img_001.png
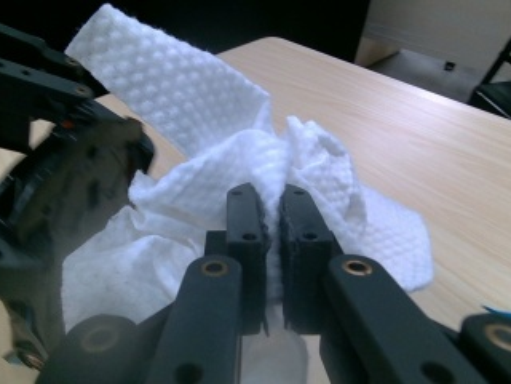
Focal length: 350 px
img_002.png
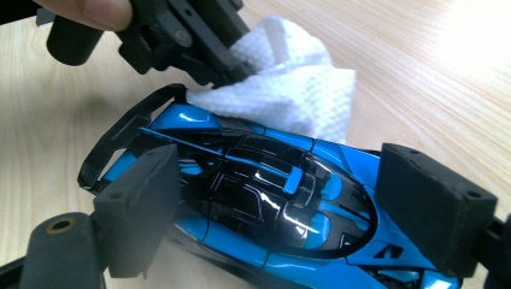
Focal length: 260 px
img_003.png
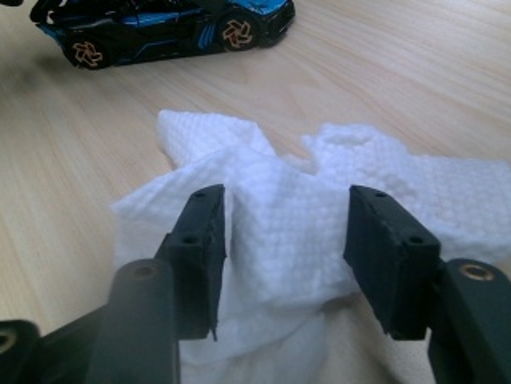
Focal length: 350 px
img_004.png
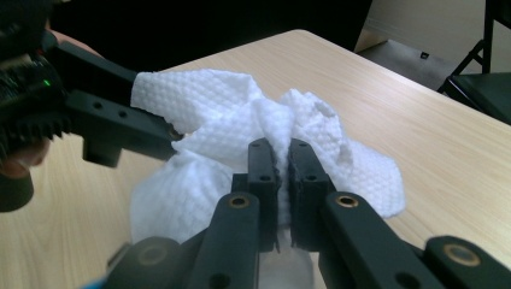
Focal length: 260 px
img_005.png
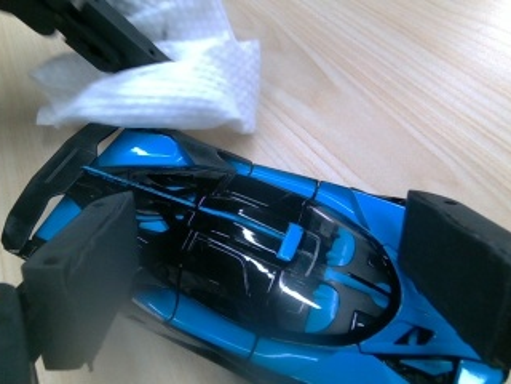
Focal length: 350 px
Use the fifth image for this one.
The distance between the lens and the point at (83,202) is 4in.
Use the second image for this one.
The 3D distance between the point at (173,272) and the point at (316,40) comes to 5in.
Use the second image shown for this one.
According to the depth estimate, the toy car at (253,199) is 3in from the camera.
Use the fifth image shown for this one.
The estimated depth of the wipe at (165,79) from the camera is 5in.
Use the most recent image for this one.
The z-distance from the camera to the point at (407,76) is 7in.
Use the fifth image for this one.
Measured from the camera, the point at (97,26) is 5in away.
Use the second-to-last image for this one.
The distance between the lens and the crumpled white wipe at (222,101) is 4in.
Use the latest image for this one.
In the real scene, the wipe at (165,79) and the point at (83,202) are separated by 2in, point to point.
